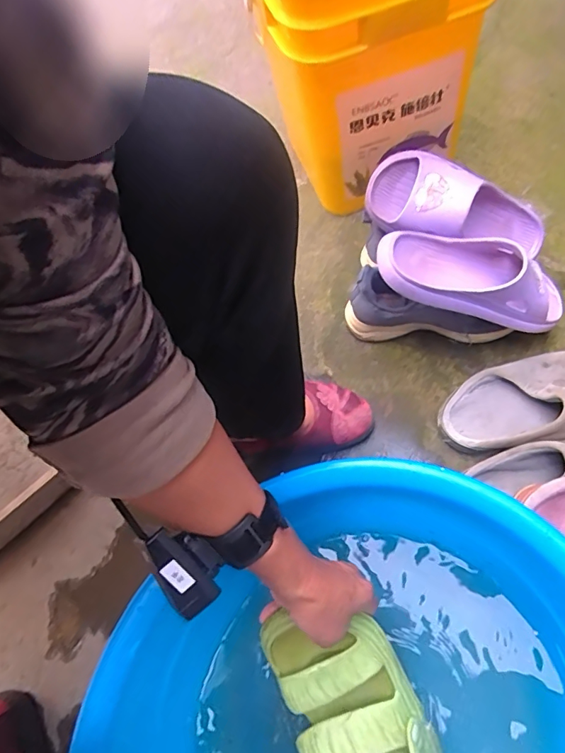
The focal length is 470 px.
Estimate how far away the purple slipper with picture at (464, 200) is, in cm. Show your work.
Opposite edges: (364, 245), (544, 236)
Actual span across the line of sight ~ 23.2 cm
Span in the image = sqrt((544 - 364)**2 + (245 - 236)**2) = 180 px
Distance from the camera = focal length * actual span / span in the image = 470 * 23.2 / 180 = 60.6 cm
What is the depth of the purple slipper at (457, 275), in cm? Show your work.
Opposite edges: (377, 247), (562, 303)
Actual span across the line of sight ~ 23.6 cm
Span in the image = sqrt((562 - 377)**2 + (303 - 247)**2) = 193 px
Distance from the camera = focal length * actual span / span in the image = 470 * 23.6 / 193 = 57.5 cm
